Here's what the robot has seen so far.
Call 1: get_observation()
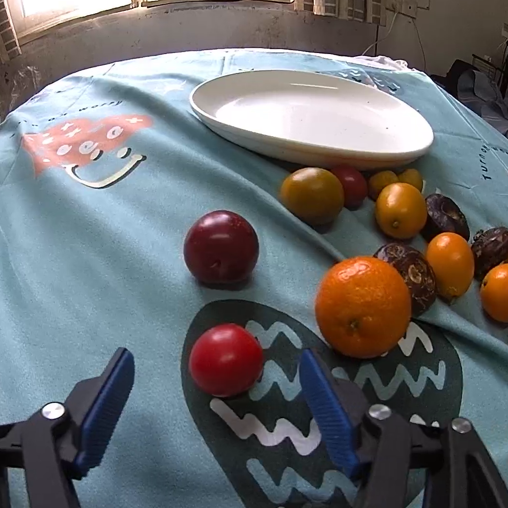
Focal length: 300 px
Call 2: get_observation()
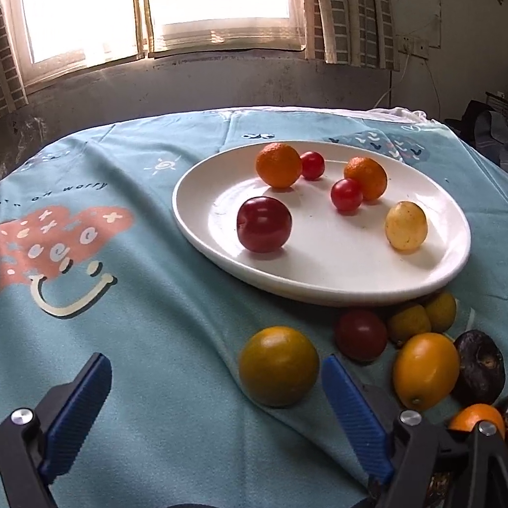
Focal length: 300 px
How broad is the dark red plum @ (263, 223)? It's about 0.039 m across.
